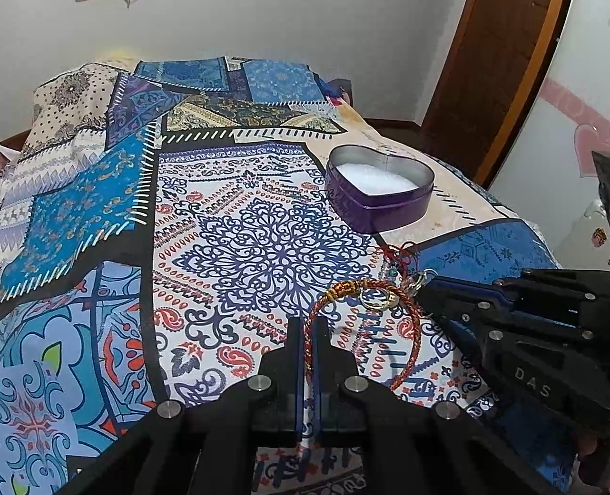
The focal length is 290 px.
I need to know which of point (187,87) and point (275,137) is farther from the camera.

point (187,87)

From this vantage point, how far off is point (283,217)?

233 millimetres

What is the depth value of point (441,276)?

173 millimetres

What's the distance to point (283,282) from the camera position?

184 millimetres

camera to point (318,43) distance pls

1318 millimetres

